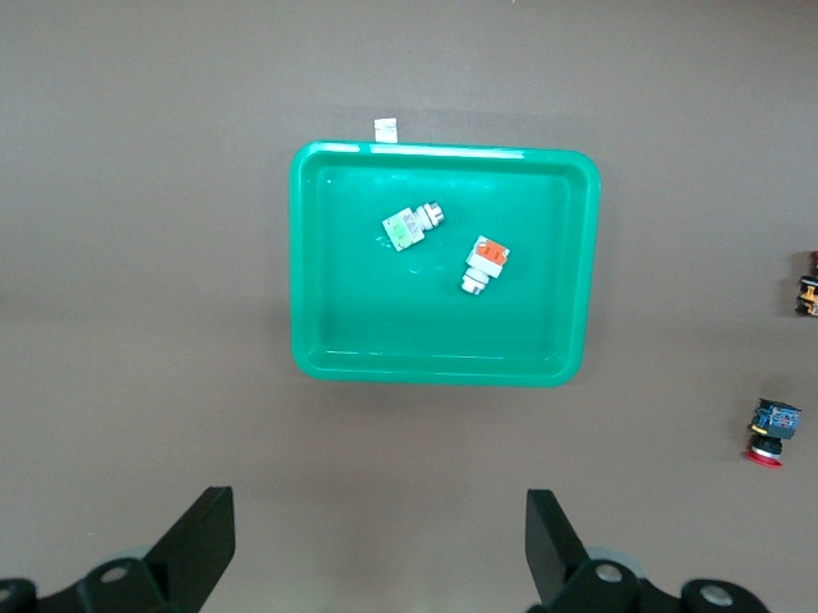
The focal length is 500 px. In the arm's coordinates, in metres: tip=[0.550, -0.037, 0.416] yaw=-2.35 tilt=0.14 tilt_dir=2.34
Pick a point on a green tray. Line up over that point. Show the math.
Green tray: at (381, 313)
Spot straight below the gripper: (404, 282)
Gap right in the picture ≈ -0.028 m
Gap up in the picture ≈ -0.036 m
Picture right, in the arm's axes = (cos(yaw), sin(yaw)) = (cos(-2.35), sin(-2.35)) = (-0.703, -0.711)
Picture up, in the arm's axes = (-sin(yaw), cos(yaw)) = (0.711, -0.703)
Move = gap right * picture right + gap up * picture up = -0.028 * (-0.703, -0.711) + (-0.036) * (0.711, -0.703) = (-0.006, 0.045) m
Goal = tip + move = (0.550, -0.037) + (-0.006, 0.045) = (0.544, 0.008) m
Distance to move = sqrt((-0.006)^2 + 0.045^2) = 0.045 m
Lined up already (within 0.02 m)? 0.045 >= 0.02, so no
